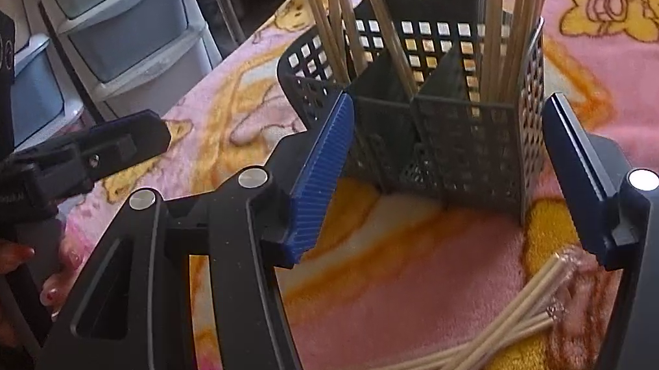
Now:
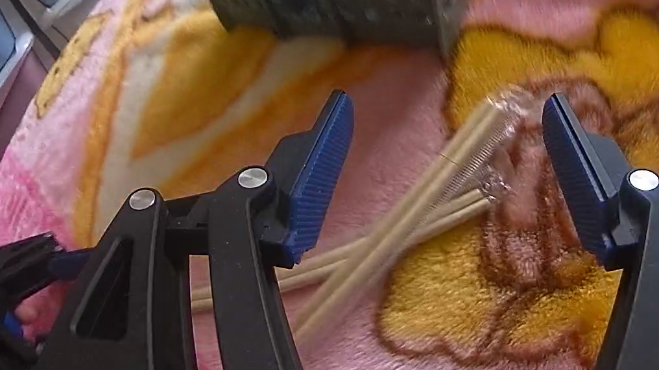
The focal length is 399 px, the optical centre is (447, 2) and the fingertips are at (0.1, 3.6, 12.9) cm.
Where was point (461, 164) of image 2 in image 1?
[535, 297]
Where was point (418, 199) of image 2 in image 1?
[505, 320]
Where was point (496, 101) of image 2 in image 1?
[560, 255]
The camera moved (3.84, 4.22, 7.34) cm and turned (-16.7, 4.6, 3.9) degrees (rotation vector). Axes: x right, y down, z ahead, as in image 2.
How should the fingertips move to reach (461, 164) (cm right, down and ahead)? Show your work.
Same point in image 1: (535, 297)
Lens distortion: too large to triangulate
Depth ≈ 14.6 cm
Right of the camera ≈ 0.5 cm
Down from the camera ≈ 6.3 cm
Offset = (right, down, depth) − fingertips = (0.5, 6.3, 14.6) − (0.1, 3.6, 12.9) = (0.4, 2.7, 1.7) cm
If I closed now, would that point be between the fingertips? no
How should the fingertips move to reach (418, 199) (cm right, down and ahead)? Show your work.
Same point in image 1: (505, 320)
Lens distortion: too large to triangulate
Depth ≈ 13.8 cm
Right of the camera ≈ -1.1 cm
Down from the camera ≈ 7.5 cm
Offset = (right, down, depth) − fingertips = (-1.1, 7.5, 13.8) − (0.1, 3.6, 12.9) = (-1.2, 3.9, 0.9) cm
If I closed now, would that point be between the fingertips? no
